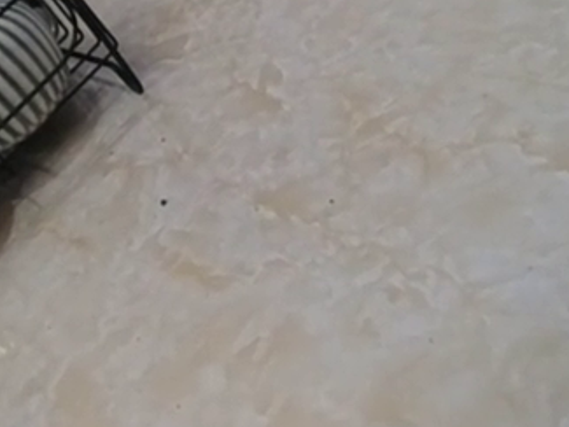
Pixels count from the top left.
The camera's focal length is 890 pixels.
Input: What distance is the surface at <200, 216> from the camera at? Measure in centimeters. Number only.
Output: 45.9
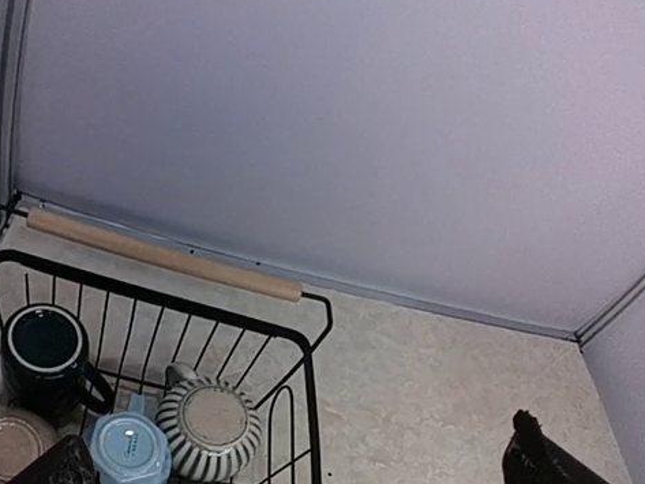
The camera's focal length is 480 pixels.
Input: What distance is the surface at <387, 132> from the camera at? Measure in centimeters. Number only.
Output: 59.0
